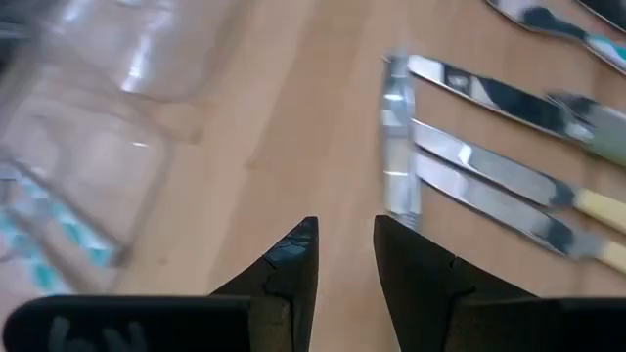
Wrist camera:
Q: Does the robot need to move its hand up or down, as its camera sees things, to point at the pale bluish handle at <609, 50>?
a: up
b: down
A: a
Q: how much further does the gripper need to advance to be level with the pale bluish handle at <609, 50>
a: 45 mm
b: 97 mm
A: b
Q: Checking alignment with the pale bluish handle at <609, 50>: does the arm go left or right?
a: left
b: right
A: b
